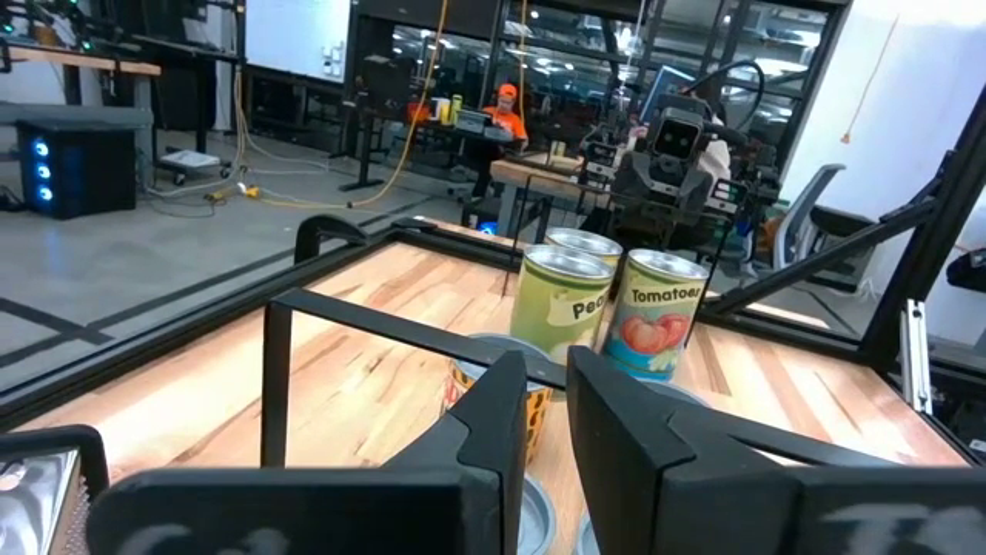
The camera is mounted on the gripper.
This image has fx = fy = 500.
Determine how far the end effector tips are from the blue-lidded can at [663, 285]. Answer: approximately 31.2 cm
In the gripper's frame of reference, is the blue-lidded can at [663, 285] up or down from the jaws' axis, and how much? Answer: down by 8.3 cm
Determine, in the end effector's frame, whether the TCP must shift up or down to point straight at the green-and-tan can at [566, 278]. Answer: down
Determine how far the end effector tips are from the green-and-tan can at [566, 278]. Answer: approximately 23.2 cm
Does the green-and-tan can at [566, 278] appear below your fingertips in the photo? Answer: no
